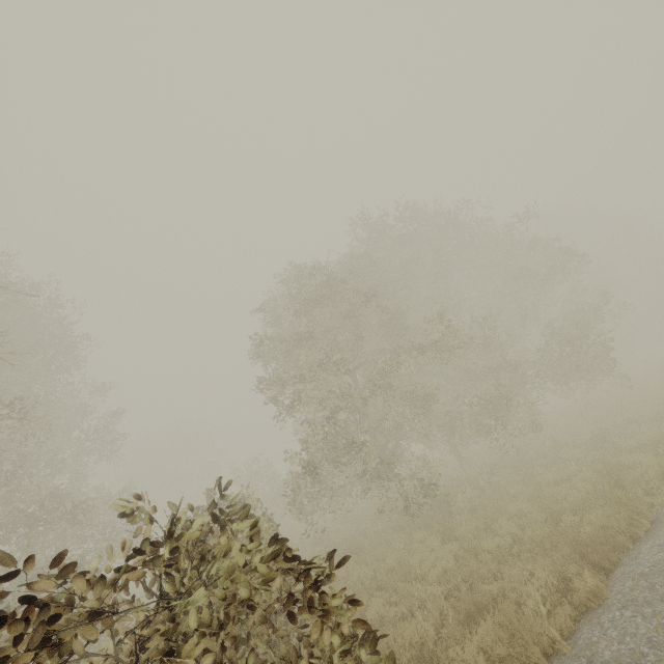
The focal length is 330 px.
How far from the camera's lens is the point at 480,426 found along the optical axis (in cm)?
1405

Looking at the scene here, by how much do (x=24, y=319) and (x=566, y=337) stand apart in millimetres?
25100

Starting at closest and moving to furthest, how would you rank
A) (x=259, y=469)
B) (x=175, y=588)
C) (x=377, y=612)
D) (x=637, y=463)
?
(x=175, y=588)
(x=377, y=612)
(x=637, y=463)
(x=259, y=469)

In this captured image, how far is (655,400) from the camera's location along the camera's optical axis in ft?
44.3

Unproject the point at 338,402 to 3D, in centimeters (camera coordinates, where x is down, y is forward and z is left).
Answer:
(255, 1211, -25)

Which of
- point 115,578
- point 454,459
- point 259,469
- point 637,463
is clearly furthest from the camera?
point 259,469

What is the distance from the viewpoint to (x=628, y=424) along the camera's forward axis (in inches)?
465

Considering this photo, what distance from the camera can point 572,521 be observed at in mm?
7180

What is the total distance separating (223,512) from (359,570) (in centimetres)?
651

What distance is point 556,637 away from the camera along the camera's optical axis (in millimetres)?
3955

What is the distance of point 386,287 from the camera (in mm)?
15469

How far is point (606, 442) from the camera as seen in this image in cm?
1100

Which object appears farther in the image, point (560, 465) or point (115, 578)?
point (560, 465)

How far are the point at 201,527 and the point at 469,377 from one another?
1504cm

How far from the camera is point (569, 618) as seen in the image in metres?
4.29

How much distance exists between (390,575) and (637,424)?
1064 centimetres

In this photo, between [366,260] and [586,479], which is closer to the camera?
[586,479]

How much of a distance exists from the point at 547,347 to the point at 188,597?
53.0ft

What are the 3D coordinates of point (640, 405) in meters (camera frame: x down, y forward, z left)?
(3.01, 13.68, -12.72)

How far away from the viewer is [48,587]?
7.67 feet

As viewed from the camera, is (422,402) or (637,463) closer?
(637,463)
